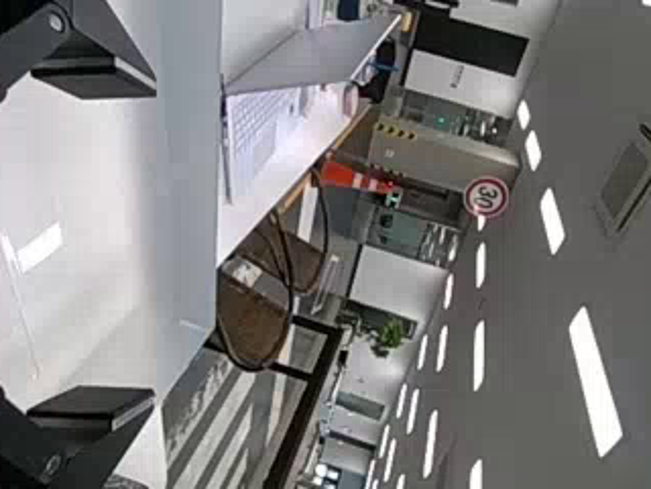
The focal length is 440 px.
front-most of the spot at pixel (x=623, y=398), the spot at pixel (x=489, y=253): spot at pixel (x=623, y=398)
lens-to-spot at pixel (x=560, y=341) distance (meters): 3.8
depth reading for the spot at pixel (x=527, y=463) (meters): 3.7
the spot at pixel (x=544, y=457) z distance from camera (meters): 3.4
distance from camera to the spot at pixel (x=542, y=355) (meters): 4.1
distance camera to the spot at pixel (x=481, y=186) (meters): 4.4
